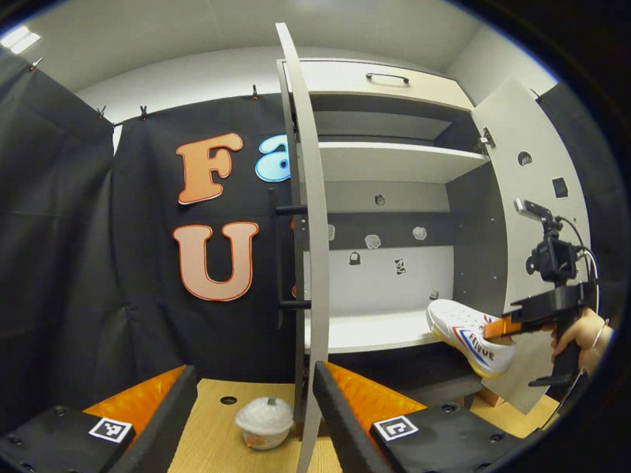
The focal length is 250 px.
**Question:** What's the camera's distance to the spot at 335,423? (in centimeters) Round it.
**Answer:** Approx. 8 centimeters

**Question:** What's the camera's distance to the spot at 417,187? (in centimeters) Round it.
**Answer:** Approx. 81 centimeters

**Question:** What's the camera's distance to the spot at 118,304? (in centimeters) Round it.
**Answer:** Approx. 70 centimeters

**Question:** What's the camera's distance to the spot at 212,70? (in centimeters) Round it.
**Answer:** Approx. 102 centimeters

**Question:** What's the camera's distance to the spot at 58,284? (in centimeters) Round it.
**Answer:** Approx. 44 centimeters

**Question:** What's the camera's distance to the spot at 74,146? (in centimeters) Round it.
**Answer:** Approx. 56 centimeters

